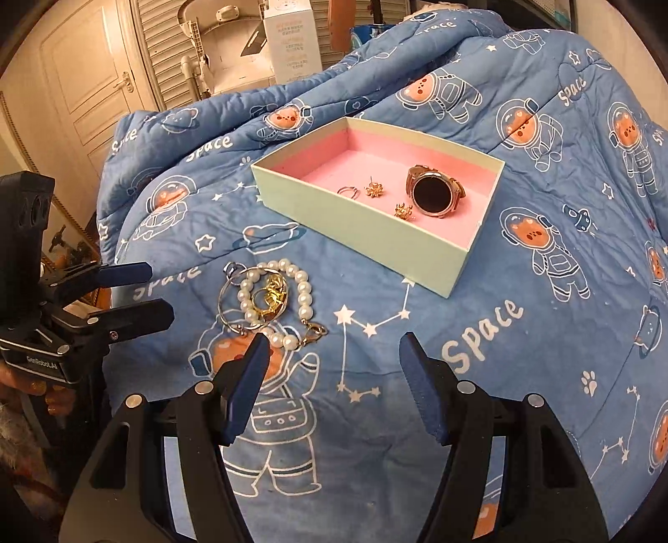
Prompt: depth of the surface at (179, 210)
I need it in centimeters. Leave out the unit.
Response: 25.0

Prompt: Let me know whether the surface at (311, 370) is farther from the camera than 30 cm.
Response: No

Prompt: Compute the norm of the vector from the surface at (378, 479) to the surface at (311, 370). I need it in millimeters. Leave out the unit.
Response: 75

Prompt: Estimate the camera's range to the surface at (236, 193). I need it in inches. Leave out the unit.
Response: 10.4

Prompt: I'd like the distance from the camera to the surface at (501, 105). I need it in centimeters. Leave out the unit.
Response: 22.4

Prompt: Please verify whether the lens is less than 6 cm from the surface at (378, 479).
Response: No

